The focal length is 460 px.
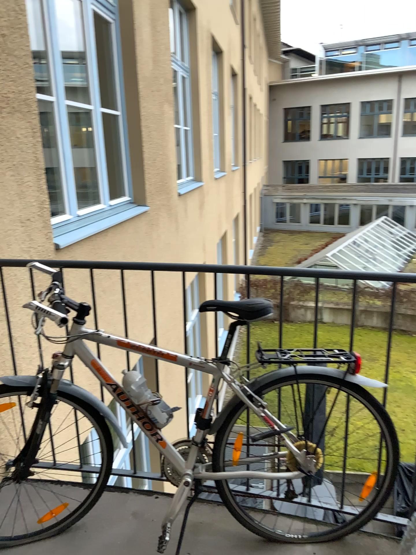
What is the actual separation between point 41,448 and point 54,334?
60 cm

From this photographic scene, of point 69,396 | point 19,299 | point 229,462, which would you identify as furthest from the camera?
point 19,299

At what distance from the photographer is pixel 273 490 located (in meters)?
1.86

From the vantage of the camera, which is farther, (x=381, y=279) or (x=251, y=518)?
(x=251, y=518)

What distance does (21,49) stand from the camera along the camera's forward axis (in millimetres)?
2188

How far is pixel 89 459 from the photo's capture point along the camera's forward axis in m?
1.97

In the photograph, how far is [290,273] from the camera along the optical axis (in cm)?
169

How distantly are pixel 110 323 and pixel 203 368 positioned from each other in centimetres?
208

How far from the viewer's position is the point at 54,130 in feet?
10.0

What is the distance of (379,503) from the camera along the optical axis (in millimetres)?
1715

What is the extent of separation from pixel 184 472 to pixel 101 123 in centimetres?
324

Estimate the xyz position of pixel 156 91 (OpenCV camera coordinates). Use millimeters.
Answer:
(-519, -1831, 4680)

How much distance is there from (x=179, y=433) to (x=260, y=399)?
13.4 inches

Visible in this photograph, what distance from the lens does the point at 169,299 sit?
1833 millimetres

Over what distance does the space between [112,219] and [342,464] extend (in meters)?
2.55

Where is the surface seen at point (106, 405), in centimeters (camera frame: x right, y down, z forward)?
(-38, 50, 173)

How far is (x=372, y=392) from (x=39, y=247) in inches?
68.5

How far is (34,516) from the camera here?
188cm

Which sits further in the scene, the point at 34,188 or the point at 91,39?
the point at 91,39

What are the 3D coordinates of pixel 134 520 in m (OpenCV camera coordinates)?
(-0.29, 0.99, 1.84)

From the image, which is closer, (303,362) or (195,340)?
(303,362)

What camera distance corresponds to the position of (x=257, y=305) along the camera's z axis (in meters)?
1.62

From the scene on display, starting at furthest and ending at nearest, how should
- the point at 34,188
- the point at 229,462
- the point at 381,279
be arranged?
1. the point at 34,188
2. the point at 229,462
3. the point at 381,279
